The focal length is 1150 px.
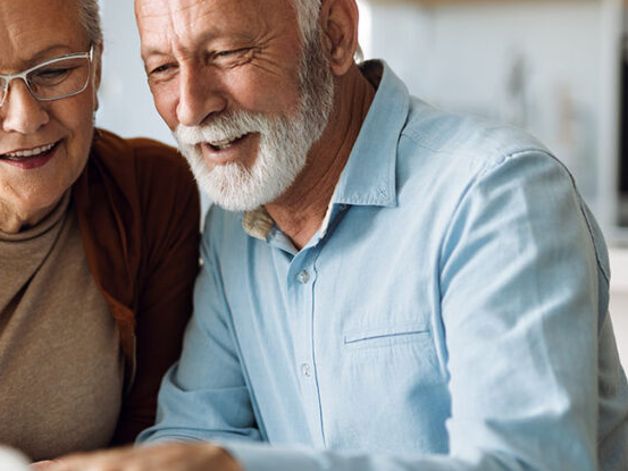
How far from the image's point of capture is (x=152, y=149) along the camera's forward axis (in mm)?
1751

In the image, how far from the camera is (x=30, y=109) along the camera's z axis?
1.40 m

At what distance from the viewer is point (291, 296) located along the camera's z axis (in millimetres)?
1436

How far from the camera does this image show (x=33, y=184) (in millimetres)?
1441

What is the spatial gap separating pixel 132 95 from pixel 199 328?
14.0ft

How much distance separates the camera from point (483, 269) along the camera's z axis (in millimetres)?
1164

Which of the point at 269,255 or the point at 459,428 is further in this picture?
the point at 269,255

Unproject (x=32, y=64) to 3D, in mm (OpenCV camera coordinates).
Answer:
(-348, -212, 1407)

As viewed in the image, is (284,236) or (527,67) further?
(527,67)

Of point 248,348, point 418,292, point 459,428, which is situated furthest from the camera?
point 248,348

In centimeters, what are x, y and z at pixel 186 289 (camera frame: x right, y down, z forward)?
(-19, 8, 168)

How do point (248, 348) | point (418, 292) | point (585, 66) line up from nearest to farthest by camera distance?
point (418, 292) < point (248, 348) < point (585, 66)

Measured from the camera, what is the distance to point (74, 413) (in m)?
1.54

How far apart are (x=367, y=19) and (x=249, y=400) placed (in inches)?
162

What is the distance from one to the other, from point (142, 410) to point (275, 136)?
0.48 metres

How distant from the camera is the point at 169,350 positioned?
1658mm

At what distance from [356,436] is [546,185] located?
37 centimetres

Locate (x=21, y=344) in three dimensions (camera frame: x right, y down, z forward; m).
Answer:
(-0.39, 0.14, 1.51)

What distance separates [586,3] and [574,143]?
601 mm

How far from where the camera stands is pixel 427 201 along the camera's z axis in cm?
130

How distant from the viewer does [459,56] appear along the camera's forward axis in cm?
530

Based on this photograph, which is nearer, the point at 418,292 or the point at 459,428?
the point at 459,428

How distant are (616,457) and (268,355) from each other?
44cm
